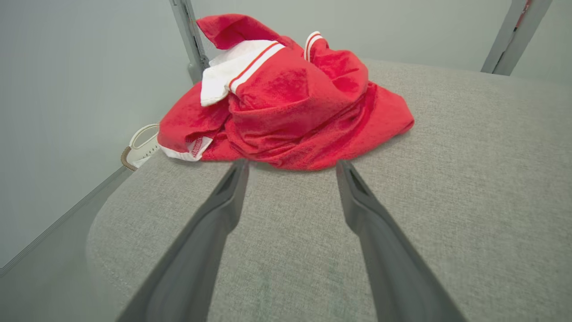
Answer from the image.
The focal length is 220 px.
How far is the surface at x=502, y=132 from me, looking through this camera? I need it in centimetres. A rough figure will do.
22cm
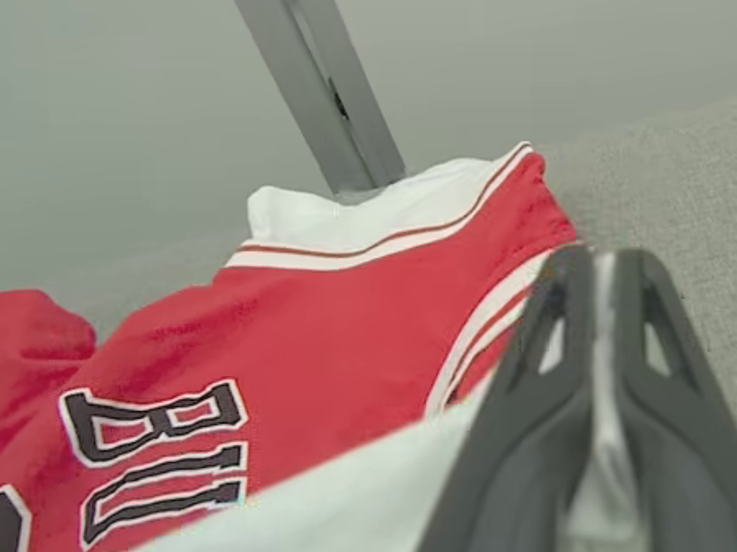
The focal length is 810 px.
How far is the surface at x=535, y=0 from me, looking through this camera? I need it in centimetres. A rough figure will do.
66cm
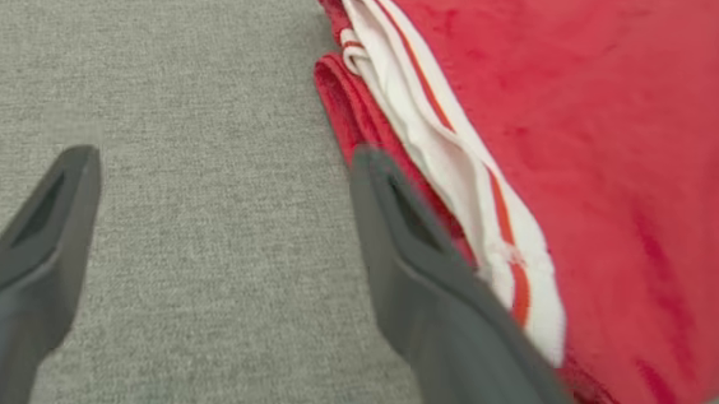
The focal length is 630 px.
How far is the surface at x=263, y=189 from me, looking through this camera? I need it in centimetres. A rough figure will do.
19cm
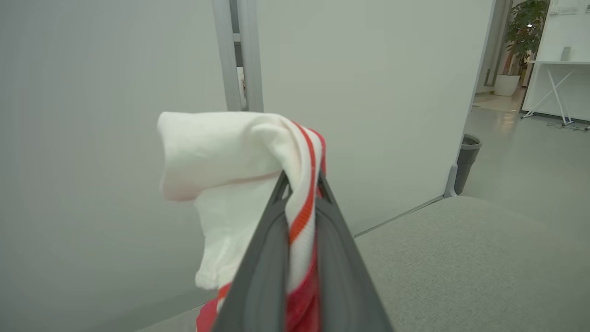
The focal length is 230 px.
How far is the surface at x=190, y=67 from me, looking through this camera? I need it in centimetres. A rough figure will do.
42cm
